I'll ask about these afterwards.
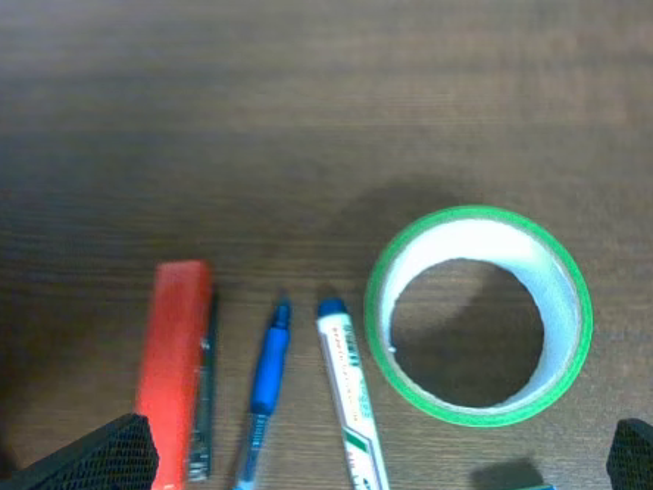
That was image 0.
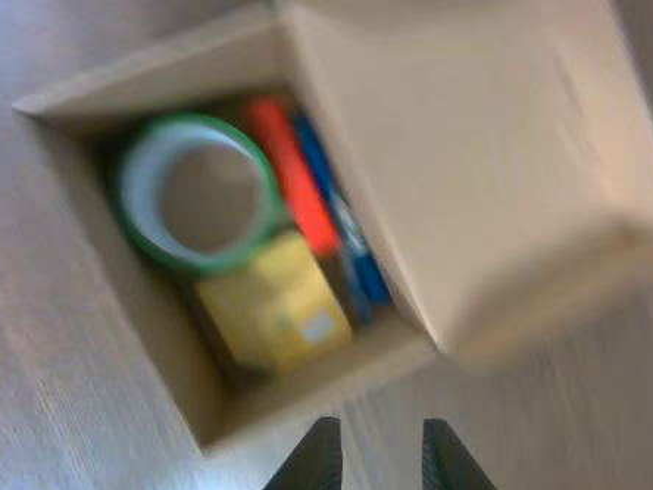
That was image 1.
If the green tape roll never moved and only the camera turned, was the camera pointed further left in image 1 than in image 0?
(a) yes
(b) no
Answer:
b
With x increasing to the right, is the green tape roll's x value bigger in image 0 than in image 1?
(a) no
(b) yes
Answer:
b
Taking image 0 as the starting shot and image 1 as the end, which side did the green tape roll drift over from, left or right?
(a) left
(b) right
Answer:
b
